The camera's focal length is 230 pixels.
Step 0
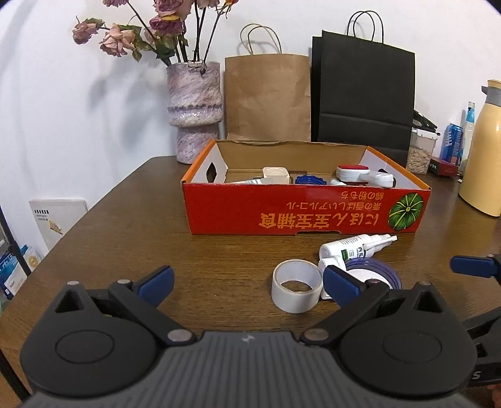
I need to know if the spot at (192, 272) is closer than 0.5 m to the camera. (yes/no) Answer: Yes.
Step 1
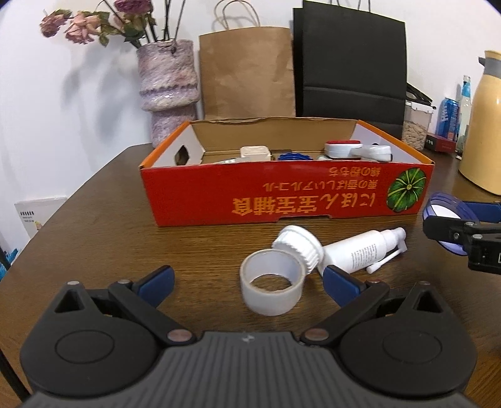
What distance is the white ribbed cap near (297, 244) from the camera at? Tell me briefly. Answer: Approximately 0.164 m.
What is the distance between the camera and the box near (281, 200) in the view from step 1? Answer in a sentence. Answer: The camera is 0.226 m from the box near (281, 200) in the view from step 1.
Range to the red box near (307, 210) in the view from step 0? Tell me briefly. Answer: About 0.263 m from the camera.
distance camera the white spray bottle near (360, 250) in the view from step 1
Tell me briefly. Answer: 0.168 m or so.
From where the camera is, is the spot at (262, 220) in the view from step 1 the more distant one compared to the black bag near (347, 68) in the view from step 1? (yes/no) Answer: No.
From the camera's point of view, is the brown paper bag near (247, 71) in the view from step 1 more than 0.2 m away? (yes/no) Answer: Yes.
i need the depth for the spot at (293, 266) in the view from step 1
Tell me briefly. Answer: Looks like 0.164 m.
